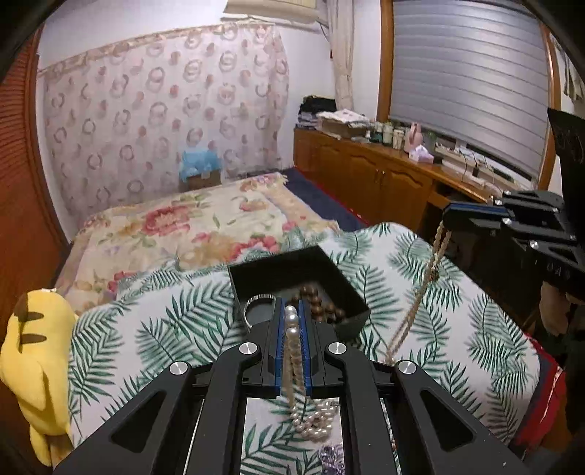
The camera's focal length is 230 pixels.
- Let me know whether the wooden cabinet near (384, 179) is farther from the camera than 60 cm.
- Yes
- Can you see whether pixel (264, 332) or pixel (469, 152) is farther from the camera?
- Pixel (469, 152)
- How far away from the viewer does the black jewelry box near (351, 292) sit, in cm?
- 25.3 cm
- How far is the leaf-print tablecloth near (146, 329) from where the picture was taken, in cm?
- 24.4 cm
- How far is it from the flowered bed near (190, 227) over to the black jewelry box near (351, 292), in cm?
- 90.0 cm
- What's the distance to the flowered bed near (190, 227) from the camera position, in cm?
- 95.9 cm
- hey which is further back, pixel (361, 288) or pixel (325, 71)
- Pixel (325, 71)
